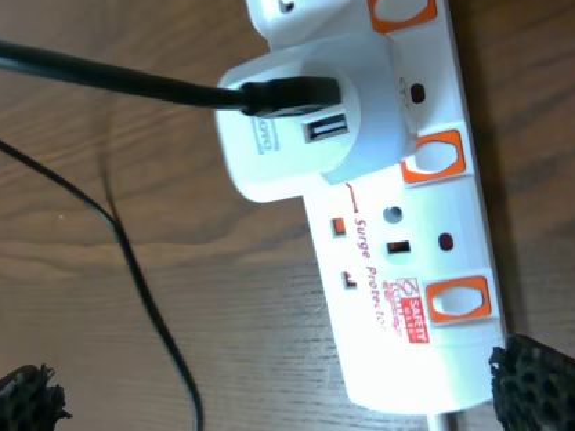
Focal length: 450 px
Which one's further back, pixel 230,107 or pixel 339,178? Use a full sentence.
In terms of distance to the camera, between pixel 230,107 and pixel 339,178 the larger belongs to pixel 339,178.
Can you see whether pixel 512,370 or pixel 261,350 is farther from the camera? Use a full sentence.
Of the pair pixel 512,370 and pixel 261,350, the one farther out is pixel 261,350.
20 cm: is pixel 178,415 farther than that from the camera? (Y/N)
Y.
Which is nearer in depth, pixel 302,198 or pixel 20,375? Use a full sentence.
Comparing how far pixel 302,198 and pixel 20,375 are from the camera, the nearer is pixel 20,375.
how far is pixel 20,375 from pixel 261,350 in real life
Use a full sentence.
The real-world distance between pixel 261,350 and pixel 20,375 is approximately 16.6 cm.
